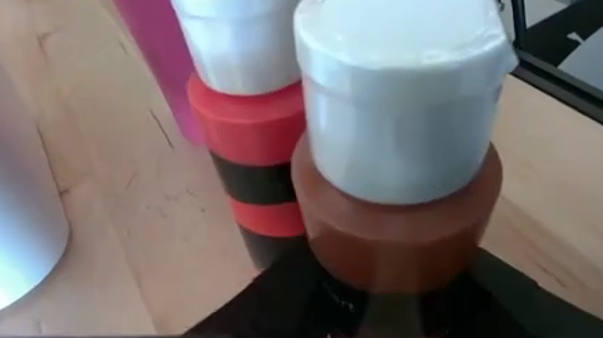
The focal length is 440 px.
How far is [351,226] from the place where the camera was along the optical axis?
65 mm

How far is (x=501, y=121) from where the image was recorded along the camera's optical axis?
0.184 m

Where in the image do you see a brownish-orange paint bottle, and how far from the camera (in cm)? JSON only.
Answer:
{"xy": [399, 179], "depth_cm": 6.0}

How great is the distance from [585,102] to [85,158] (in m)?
0.222

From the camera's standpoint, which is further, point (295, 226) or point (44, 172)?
point (44, 172)

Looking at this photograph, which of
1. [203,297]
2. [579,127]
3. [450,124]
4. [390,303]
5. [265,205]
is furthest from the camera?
[579,127]

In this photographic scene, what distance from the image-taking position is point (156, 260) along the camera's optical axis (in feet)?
0.520

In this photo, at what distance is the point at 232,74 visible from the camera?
8.6 cm

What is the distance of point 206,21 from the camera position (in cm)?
7.8

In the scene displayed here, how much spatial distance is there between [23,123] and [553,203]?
8.23 inches

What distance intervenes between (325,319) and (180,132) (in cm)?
14.1

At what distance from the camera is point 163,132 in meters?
0.209

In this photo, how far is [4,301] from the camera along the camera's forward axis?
0.495 feet

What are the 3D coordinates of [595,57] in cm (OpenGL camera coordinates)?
(39.5, 15.0, -55.8)

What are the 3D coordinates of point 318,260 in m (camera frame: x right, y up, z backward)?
(0.003, -0.018, -0.084)

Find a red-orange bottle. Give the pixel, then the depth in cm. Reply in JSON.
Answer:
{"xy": [243, 112], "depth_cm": 9.1}

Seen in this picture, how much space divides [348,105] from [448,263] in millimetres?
32

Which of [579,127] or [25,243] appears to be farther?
[579,127]

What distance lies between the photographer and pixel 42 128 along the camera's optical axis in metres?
0.223
